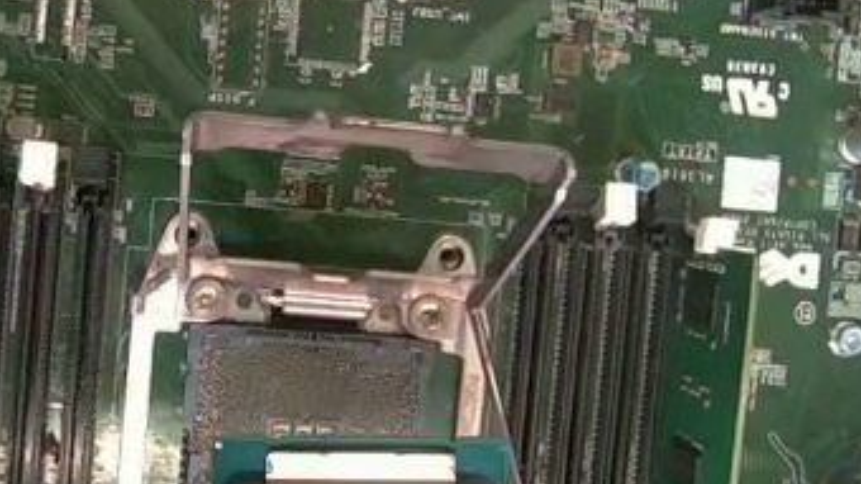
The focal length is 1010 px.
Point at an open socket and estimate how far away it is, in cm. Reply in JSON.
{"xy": [310, 386], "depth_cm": 21.1}
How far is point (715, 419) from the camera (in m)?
0.195
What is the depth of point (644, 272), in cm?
21.5
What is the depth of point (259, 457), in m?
0.152
